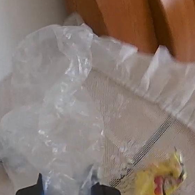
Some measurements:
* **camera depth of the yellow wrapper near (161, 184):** 202 millimeters
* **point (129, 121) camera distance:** 282 millimeters
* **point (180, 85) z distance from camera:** 295 millimeters
